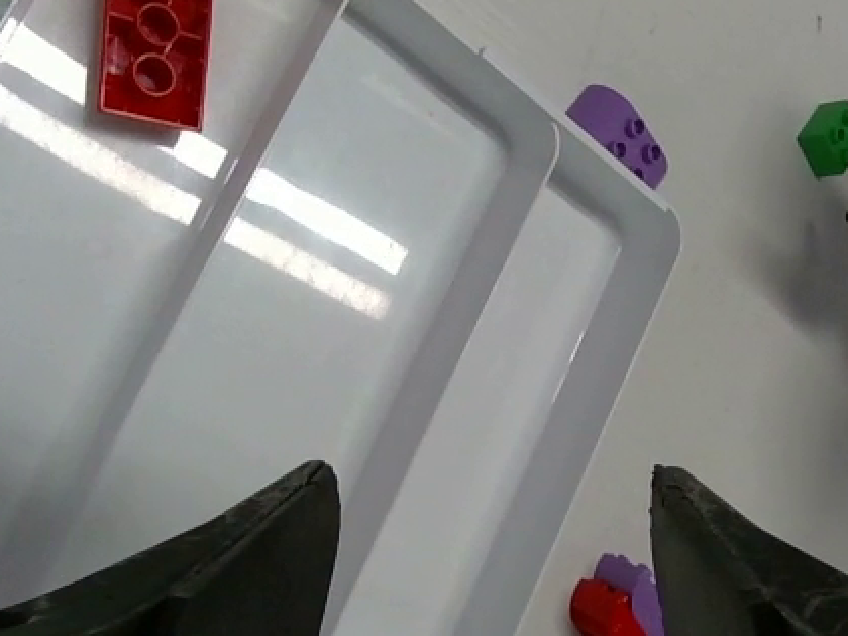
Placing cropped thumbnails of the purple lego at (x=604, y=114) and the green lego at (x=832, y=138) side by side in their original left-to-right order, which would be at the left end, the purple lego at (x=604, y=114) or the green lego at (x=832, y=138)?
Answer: the purple lego
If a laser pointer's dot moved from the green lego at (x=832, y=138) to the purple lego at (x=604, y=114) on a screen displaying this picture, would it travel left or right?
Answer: left
